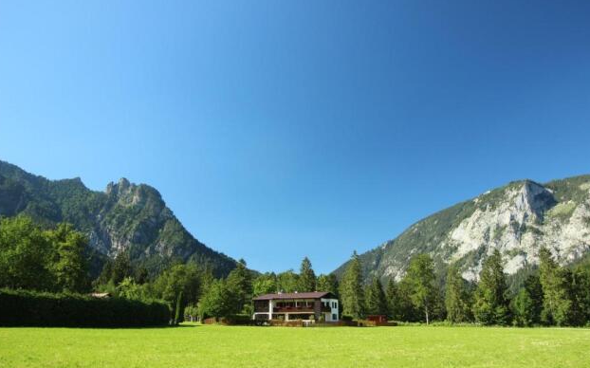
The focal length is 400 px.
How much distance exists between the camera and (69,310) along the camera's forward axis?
153 feet

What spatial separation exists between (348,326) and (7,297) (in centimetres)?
4881

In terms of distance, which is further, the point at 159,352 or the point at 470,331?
the point at 470,331

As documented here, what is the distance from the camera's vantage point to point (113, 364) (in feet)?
56.1

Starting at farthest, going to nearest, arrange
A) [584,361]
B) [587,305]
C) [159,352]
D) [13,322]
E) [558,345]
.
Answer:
[587,305], [13,322], [558,345], [159,352], [584,361]

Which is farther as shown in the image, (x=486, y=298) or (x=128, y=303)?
(x=486, y=298)

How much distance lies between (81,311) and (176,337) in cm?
1918

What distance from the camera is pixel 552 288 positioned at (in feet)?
237

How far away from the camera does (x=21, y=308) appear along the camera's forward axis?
136 ft

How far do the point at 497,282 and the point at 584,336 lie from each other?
142 ft

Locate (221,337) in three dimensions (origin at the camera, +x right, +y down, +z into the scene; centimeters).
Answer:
(-676, 1409, 3688)

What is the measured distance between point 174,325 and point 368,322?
3346cm

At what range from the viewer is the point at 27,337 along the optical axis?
27.9 meters

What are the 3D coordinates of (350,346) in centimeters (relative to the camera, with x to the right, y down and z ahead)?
(374, 1096, 2696)

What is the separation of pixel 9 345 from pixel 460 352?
2543cm

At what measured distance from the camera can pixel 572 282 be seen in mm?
72741

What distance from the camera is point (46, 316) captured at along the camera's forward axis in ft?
145

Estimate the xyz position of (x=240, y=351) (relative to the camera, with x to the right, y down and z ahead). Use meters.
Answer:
(-3.21, 9.87, 23.63)

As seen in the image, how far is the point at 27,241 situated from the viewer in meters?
59.8

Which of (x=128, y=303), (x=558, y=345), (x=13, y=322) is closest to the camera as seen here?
(x=558, y=345)

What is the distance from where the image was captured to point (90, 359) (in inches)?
720

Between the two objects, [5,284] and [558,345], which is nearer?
[558,345]

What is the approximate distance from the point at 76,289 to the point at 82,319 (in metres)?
23.7
